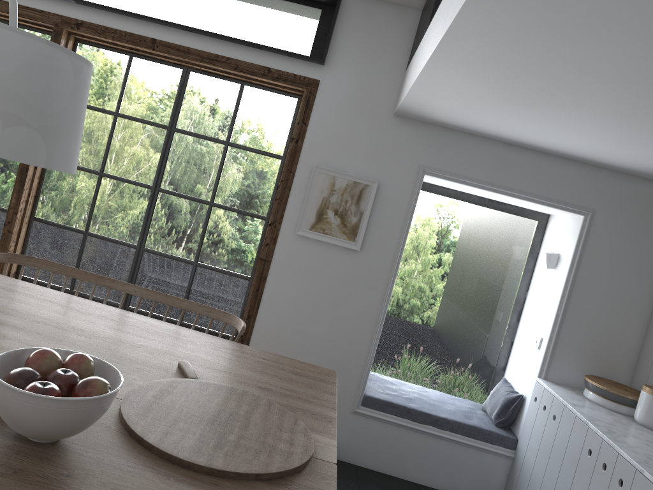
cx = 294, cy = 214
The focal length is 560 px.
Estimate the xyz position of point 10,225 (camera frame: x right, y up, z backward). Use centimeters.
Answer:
(-195, -7, -388)

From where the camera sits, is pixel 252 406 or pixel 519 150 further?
pixel 519 150

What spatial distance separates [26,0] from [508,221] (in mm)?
3772

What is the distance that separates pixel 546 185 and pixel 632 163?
511 mm

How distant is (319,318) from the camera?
3.73 meters

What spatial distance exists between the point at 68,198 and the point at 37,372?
2847mm

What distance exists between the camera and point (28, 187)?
392 cm

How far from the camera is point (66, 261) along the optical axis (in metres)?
4.01

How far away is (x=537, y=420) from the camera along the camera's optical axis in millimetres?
3450

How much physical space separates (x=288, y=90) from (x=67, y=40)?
5.17 ft

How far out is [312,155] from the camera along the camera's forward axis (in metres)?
3.72

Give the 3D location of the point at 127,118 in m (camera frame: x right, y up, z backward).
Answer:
(-1.17, 0.68, -3.95)

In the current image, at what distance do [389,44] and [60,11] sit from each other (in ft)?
7.34

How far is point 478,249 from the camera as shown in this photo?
4232mm

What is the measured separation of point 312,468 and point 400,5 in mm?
2994

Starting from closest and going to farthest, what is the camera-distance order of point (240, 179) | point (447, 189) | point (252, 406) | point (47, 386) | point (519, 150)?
point (47, 386) → point (252, 406) → point (519, 150) → point (240, 179) → point (447, 189)

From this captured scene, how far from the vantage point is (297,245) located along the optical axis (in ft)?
12.3

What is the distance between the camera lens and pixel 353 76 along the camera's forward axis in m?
3.69

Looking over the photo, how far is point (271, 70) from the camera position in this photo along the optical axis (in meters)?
3.73

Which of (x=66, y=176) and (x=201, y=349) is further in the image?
(x=66, y=176)

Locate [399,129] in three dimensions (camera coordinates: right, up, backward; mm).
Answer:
(686, 553, -3673)

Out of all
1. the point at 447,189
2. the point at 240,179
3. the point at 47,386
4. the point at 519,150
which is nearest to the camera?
the point at 47,386

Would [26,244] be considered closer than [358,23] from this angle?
No
